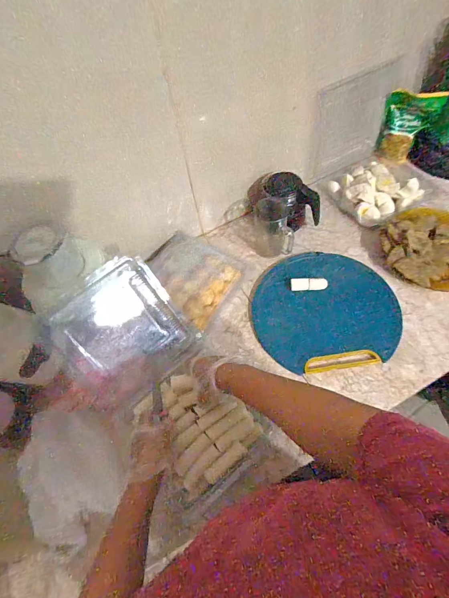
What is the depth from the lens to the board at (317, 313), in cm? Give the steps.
Edges: (249, 314), (402, 314)
Physical span across the line of sight ≈ 33.8 cm
Apparent span = 402 - 249 = 153 px
Focal length ≈ 320 px
Distance = focal length × physical span / apparent span = 320 × 33.8 / 153 = 70.7 cm
